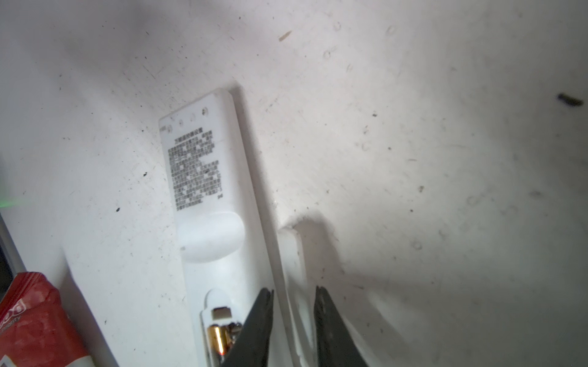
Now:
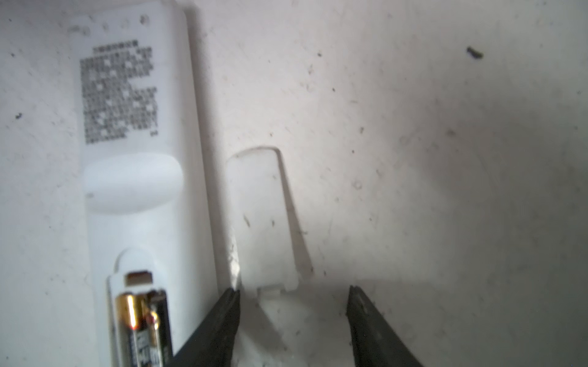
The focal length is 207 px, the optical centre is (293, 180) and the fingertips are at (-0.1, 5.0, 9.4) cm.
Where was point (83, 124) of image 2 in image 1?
[174, 195]
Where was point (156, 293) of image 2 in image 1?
[235, 325]
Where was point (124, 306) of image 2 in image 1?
[213, 335]
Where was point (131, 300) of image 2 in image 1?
[218, 330]
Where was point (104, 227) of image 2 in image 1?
[194, 272]
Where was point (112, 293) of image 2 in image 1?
[204, 325]
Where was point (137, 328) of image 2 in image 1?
[224, 353]
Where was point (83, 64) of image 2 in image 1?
[170, 152]
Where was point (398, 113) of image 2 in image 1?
[465, 171]
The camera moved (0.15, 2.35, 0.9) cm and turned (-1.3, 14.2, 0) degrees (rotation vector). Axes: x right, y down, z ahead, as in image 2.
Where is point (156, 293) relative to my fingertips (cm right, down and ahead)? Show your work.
Same point in image 1: (235, 325)
Lens distortion: small, but non-square pixels can throw off triangulation
Depth by eye ~ 8.1 cm
Right of the camera ~ -5.4 cm
Down from the camera ~ 4.2 cm
Offset = (right, down, depth) - fingertips = (-5.4, 4.2, 8.1) - (-0.1, 5.0, 9.4) = (-5.3, -0.8, -1.3) cm
Between the fingers? no
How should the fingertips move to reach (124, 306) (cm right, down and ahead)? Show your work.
Same point in image 1: (213, 335)
Lens distortion: small, but non-square pixels can throw off triangulation
Depth by eye ~ 8.1 cm
Right of the camera ~ -6.6 cm
Down from the camera ~ 4.7 cm
Offset = (right, down, depth) - fingertips = (-6.6, 4.7, 8.1) - (-0.1, 5.0, 9.4) = (-6.5, -0.3, -1.3) cm
Between the fingers? no
